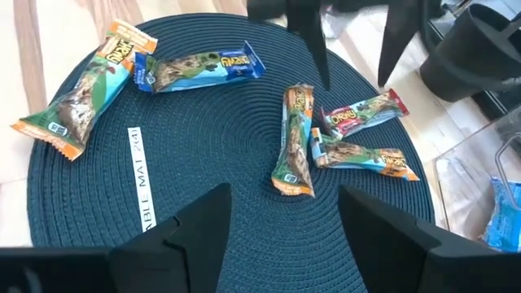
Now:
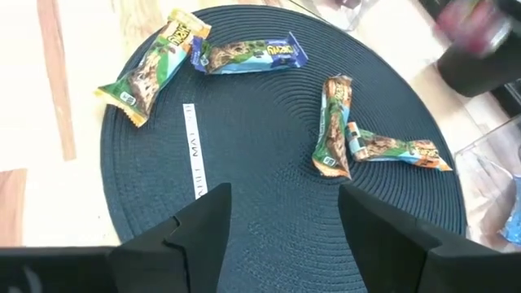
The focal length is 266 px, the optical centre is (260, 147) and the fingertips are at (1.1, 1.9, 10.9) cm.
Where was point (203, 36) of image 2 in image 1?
[150, 50]
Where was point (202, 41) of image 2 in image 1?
[147, 57]
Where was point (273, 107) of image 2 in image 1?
[230, 123]
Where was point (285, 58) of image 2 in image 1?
[241, 69]
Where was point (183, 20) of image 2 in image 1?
[125, 35]
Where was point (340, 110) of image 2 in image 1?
[300, 122]
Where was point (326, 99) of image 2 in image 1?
[286, 110]
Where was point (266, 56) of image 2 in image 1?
[220, 69]
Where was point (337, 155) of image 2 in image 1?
[299, 171]
